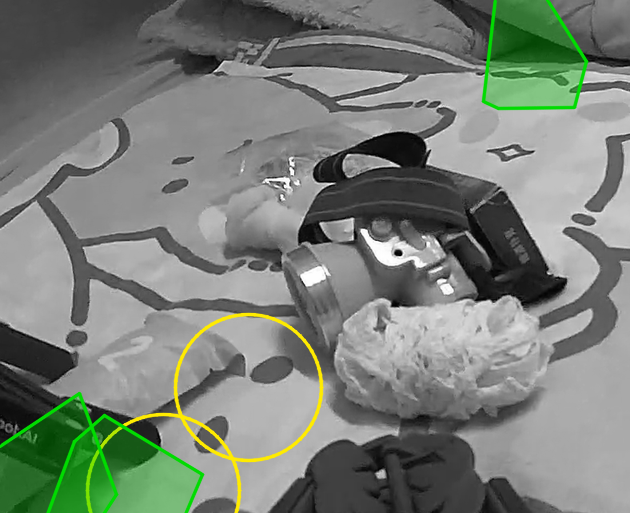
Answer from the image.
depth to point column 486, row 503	4.5 in
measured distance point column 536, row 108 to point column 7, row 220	18.5 in
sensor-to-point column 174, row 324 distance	11.6 in
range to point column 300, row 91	25.3 in
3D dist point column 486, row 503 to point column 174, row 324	8.3 in
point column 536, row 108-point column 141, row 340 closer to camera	point column 141, row 340
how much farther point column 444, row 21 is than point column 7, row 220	8.6 in
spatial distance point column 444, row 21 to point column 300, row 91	8.5 in
